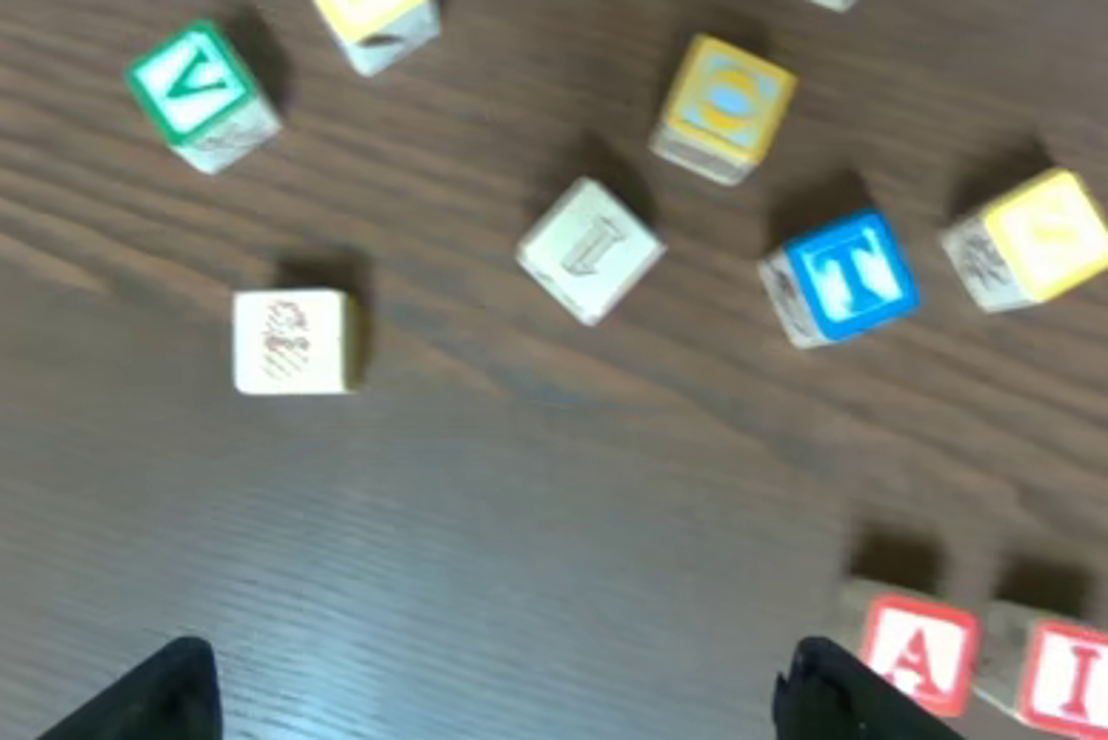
Width of the plain block at (589, 250) greater than 0.02 metres?
yes

Would a 0.05 metres slot accommodate the green-framed cube at (195, 90) widthwise?
yes

Camera-to-plain block at (589, 250) range, in metres?
0.270 metres

What's the as-the-crow-flies distance from the green-framed cube at (195, 90) to the plain block at (589, 250), in metres?
0.126 metres

